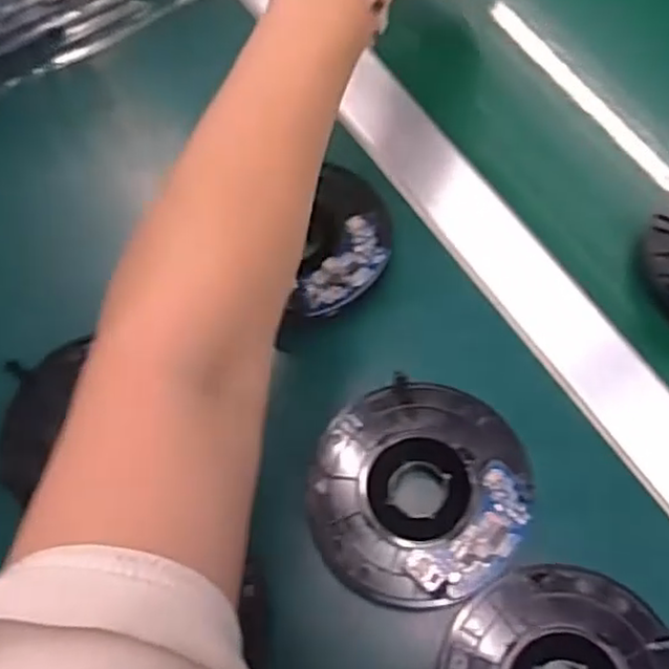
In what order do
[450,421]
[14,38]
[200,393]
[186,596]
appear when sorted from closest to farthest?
[186,596] < [200,393] < [450,421] < [14,38]

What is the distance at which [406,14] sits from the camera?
0.512m

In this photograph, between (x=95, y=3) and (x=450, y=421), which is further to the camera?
(x=95, y=3)

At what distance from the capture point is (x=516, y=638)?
29.1 cm

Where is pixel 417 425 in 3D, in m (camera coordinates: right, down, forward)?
(0.041, 0.045, 0.336)

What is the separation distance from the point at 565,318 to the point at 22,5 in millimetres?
369

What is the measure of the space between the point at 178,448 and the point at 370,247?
188mm

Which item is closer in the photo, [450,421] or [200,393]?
[200,393]

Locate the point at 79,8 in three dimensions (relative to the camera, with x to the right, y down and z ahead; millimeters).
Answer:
(-156, -200, 478)

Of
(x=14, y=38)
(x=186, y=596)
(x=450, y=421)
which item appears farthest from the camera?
(x=14, y=38)

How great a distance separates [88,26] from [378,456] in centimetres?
34.4

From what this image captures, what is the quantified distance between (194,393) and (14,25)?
34.4cm

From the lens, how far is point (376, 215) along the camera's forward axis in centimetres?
39.1

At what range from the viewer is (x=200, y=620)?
179 millimetres

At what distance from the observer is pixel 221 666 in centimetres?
17.8

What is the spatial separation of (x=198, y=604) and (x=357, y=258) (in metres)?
0.225

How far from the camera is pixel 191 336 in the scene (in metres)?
0.231

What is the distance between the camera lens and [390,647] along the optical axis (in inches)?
12.03

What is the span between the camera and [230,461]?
230 millimetres

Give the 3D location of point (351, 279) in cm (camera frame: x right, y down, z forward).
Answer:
(1.1, -2.6, 36.7)

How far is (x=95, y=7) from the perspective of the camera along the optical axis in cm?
48.5

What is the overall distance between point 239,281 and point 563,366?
7.63 inches
